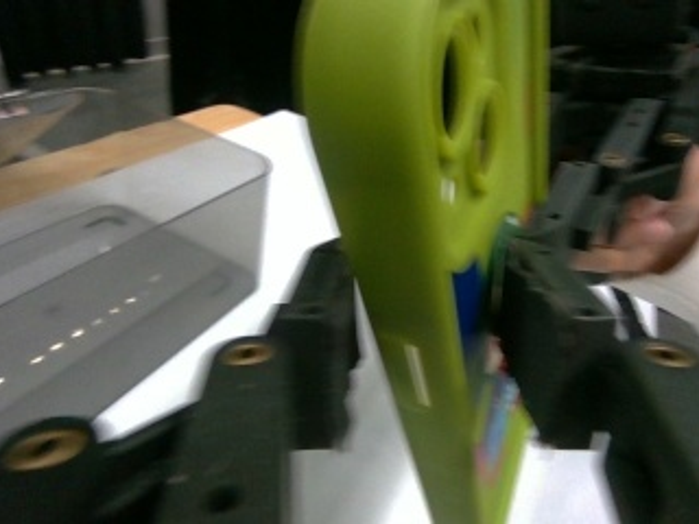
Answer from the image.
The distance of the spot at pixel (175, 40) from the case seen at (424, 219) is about 158.7 centimeters.
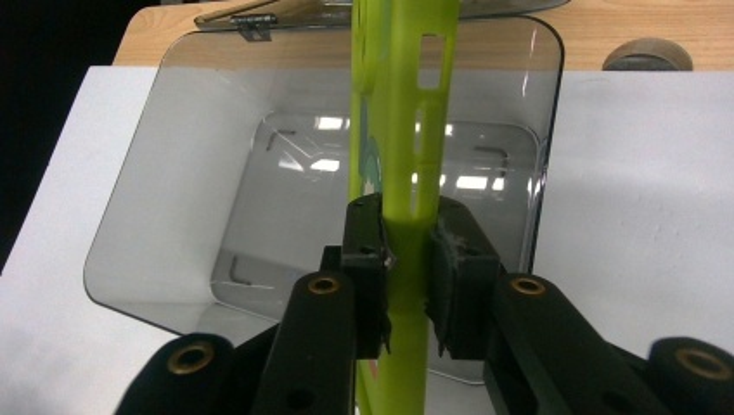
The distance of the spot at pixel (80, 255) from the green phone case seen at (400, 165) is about 40.2 centimeters.
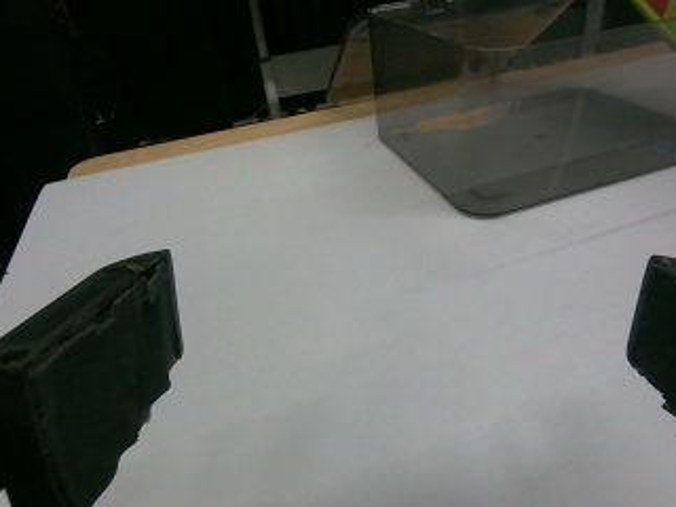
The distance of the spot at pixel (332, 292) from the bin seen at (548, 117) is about 15.2 centimeters.
